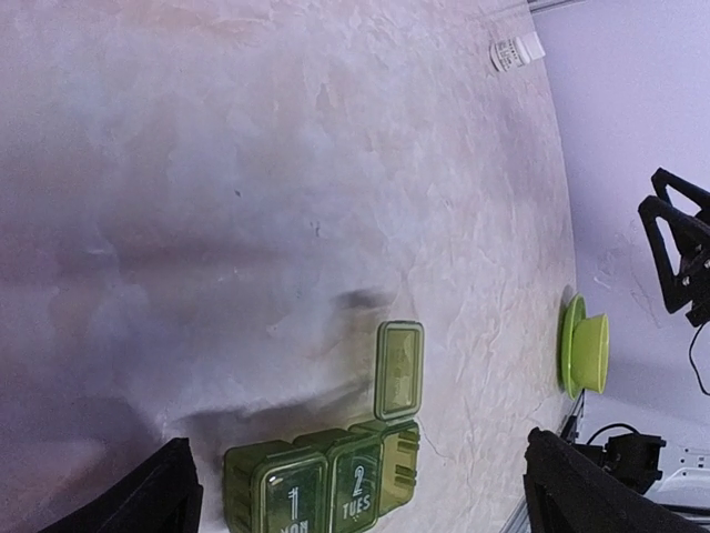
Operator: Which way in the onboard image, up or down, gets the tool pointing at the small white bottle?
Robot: Up.
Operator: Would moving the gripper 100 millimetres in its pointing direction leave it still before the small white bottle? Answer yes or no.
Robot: Yes.
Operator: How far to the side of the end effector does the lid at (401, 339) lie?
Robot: 17 millimetres right.
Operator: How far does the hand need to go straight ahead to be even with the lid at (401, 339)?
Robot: 66 millimetres.
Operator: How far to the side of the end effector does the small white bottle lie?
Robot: 149 millimetres right.
